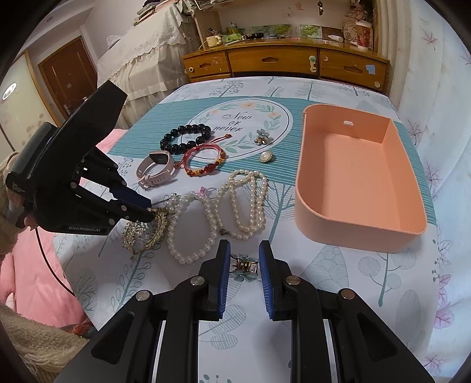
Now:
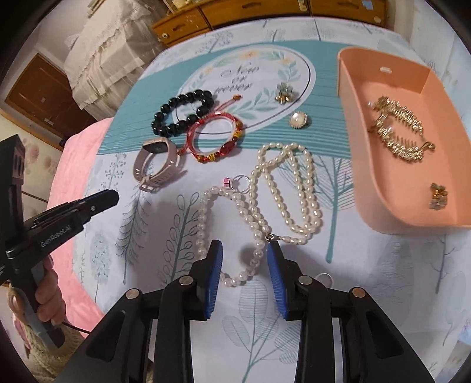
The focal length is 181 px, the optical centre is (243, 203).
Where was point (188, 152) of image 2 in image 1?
[182, 167]
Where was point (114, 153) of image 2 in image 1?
[123, 156]
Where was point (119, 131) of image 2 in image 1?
[131, 141]
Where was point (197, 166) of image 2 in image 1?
[185, 177]
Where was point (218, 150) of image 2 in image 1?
[203, 168]
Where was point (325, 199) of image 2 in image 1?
[270, 211]
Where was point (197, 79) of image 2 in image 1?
[203, 117]
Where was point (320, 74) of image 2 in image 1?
[295, 127]
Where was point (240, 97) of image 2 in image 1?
[230, 136]
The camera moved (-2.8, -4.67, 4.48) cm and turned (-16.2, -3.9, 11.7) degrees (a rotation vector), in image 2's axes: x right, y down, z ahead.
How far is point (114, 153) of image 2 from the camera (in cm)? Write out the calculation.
Same point in image 1: (123, 156)
Lens distortion: too large to triangulate
Depth by eye ≈ 26.5 cm
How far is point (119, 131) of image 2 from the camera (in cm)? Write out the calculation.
Same point in image 1: (131, 141)
Lens distortion: too large to triangulate
Depth by eye ≈ 28.5 cm
